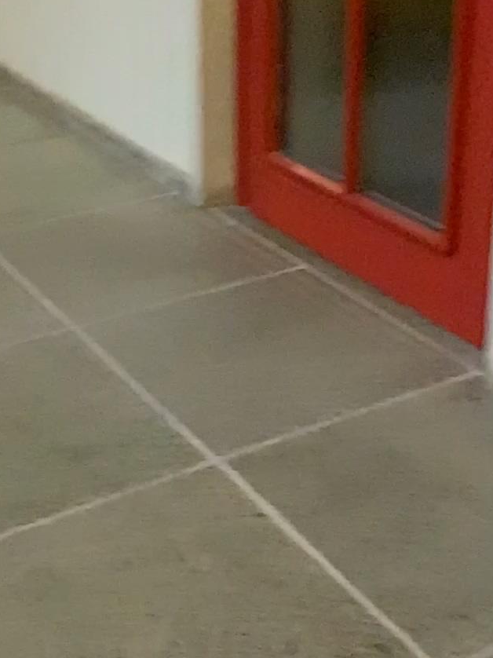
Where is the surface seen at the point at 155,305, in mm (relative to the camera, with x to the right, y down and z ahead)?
(-231, -60, 3161)

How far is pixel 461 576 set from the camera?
2236 mm

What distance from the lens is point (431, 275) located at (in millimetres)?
3022

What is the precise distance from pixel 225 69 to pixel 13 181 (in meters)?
0.86

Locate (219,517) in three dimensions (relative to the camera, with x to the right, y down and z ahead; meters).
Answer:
(-0.05, 0.35, 2.39)

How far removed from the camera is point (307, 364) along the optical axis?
2898mm

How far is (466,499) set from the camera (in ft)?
8.01

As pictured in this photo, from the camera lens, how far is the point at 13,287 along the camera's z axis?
325 cm

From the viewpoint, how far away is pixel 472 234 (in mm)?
2867

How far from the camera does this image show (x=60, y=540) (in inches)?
91.2

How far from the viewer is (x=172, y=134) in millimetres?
3877

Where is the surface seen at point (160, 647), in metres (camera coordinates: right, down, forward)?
(-0.14, 0.50, 2.07)

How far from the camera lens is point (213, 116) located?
11.8 feet
